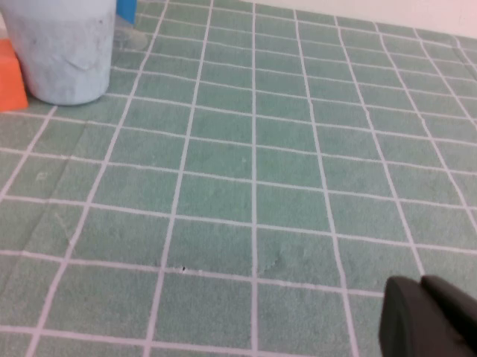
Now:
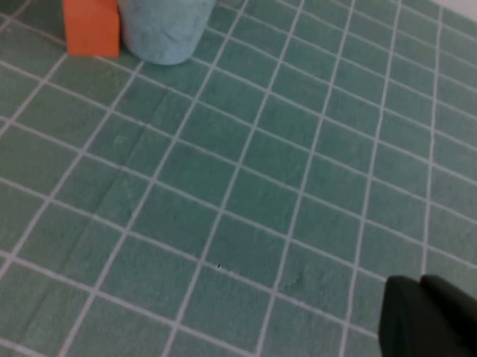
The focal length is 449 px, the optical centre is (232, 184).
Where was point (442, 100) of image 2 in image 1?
[363, 82]
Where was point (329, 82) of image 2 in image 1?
[251, 89]
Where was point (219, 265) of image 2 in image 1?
[184, 268]
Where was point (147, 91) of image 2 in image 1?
[64, 129]
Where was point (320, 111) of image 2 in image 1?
[250, 112]
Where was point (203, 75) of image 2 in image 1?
[123, 105]
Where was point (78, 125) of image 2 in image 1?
out of view
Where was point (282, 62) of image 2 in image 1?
[200, 81]
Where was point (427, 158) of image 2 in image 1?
[368, 127]
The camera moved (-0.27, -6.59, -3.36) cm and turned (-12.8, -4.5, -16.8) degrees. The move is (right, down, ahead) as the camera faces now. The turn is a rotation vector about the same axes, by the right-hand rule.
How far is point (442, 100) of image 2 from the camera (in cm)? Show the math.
Match in image 1: (363, 82)
Lens distortion: small
Without the rotation = (363, 82) rotated by (12.8, 4.5, 16.8) degrees = (455, 19)
Parallax in y = 19 − 100 = -81 px
Pixels from centre = 19 − 184 = -165 px
Depth = (focal length × move down − pixels from centre × move ahead) / parallax = (449 × (-6.59) − (-165) × (-3.36)) / (-81) = (-2958.91 − 554.4) / (-81) = -3513.31 / (-81) = 43.4 cm
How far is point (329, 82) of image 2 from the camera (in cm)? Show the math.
Match in image 1: (251, 89)
Lens distortion: small
Without the rotation = (251, 89) rotated by (12.8, 4.5, 16.8) degrees = (333, -7)
Parallax in y = -7 − 82 = -89 px
Pixels from centre = -7 − 184 = -191 px
Depth = (focal length × move down − pixels from centre × move ahead) / parallax = (449 × (-6.59) − (-191) × (-3.36)) / (-89) = (-2958.91 − 641.76) / (-89) = -3600.67 / (-89) = 40.5 cm
